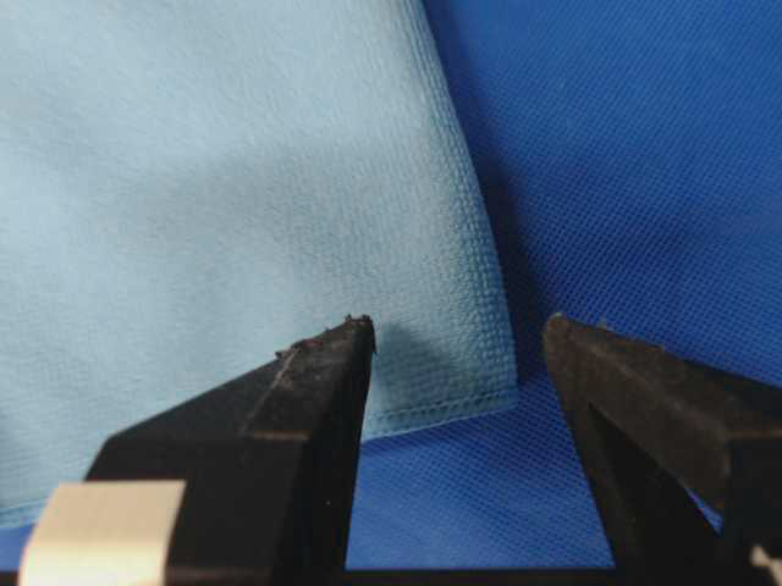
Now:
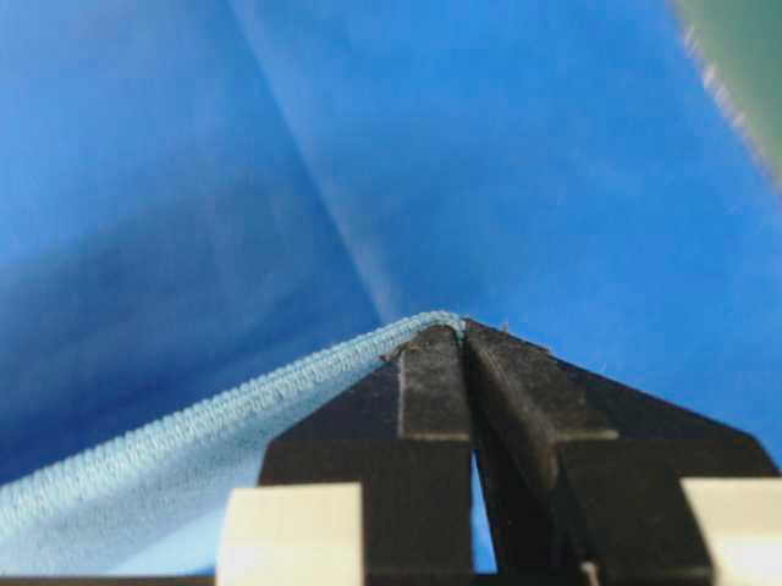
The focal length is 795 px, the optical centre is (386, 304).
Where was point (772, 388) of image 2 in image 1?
out of view
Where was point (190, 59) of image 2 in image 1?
out of view
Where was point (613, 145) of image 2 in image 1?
out of view
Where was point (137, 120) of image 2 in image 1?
out of view
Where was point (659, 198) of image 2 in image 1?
out of view
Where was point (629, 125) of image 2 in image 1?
out of view
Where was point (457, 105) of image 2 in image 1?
out of view
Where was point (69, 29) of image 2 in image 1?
out of view
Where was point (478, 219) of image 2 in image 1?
out of view
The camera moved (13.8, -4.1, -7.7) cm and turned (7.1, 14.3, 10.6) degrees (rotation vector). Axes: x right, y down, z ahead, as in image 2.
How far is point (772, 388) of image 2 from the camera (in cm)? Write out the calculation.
Match in image 1: out of view, so can't triangulate
Depth by eye ≈ 29.4 cm
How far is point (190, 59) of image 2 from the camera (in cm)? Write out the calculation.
Match in image 1: out of view, so can't triangulate
Depth by eye ≈ 31.3 cm
